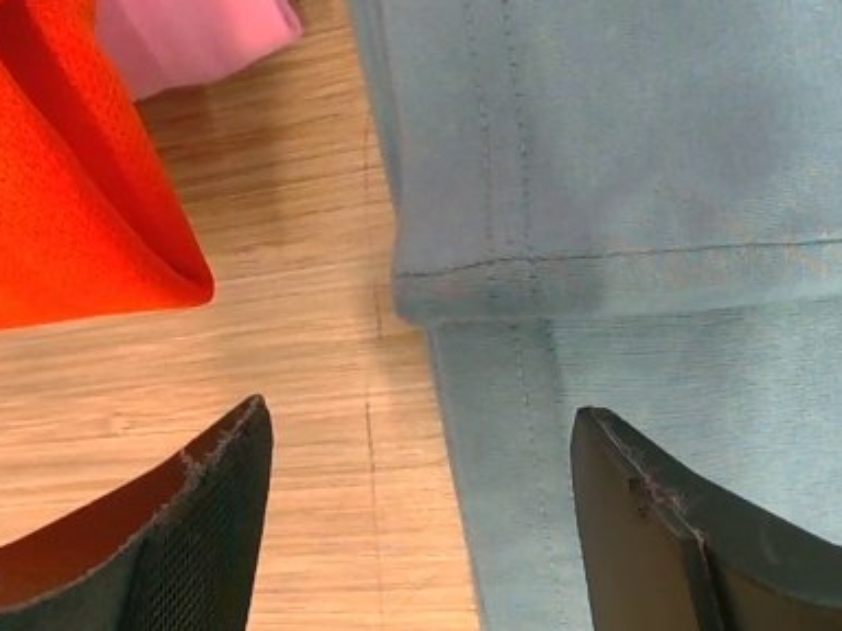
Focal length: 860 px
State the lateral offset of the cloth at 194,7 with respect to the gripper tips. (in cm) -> left: 4.0 centimeters
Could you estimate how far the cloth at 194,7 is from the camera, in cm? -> 14.7 centimeters
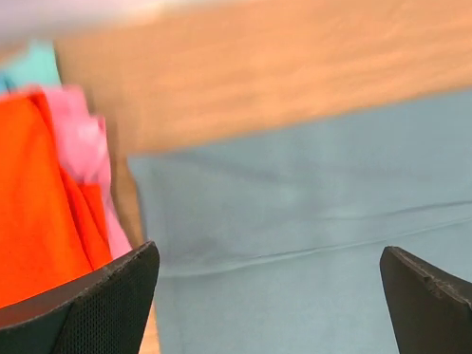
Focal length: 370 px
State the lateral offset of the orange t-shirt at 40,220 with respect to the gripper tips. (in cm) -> left: 19.3 centimeters
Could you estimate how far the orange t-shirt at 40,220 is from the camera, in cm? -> 30.3 centimeters
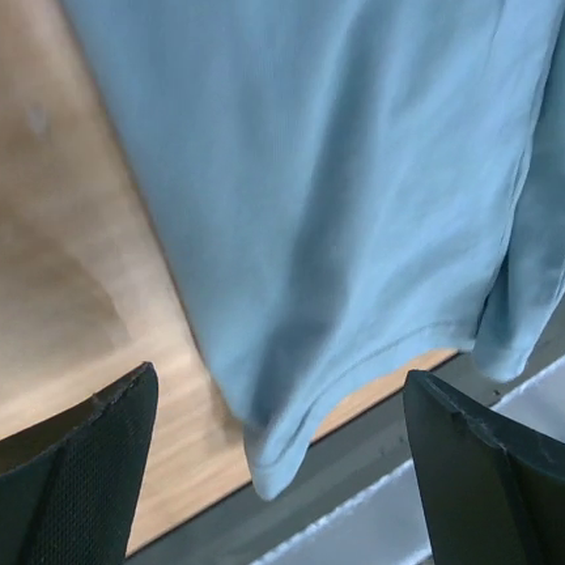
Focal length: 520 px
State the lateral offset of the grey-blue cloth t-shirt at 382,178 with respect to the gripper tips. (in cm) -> right: 2.9 centimeters
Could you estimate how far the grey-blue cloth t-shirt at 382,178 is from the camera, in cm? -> 14.9 centimeters
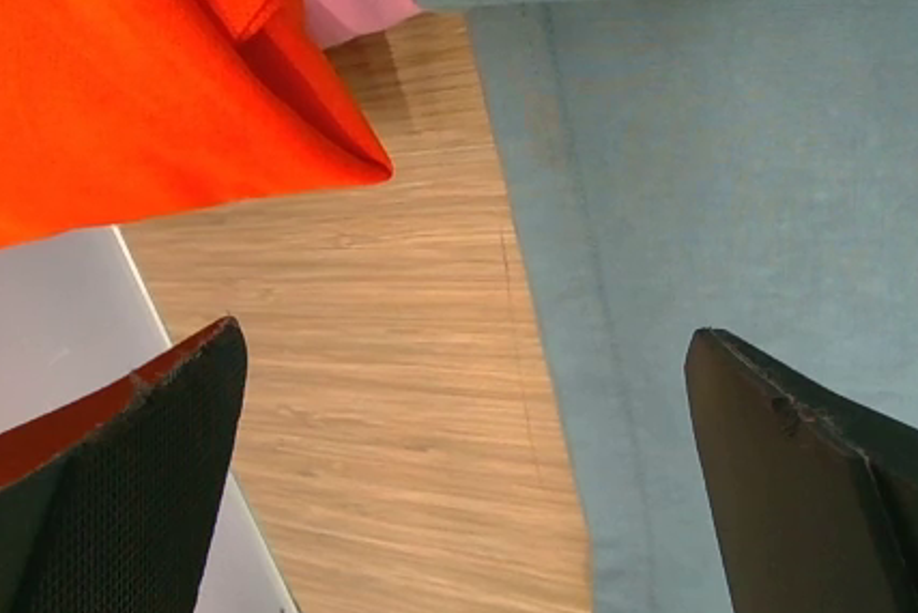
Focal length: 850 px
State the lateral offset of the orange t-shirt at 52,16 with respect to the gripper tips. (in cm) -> left: 9.3 centimeters
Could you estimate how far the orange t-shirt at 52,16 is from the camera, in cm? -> 18.5 centimeters
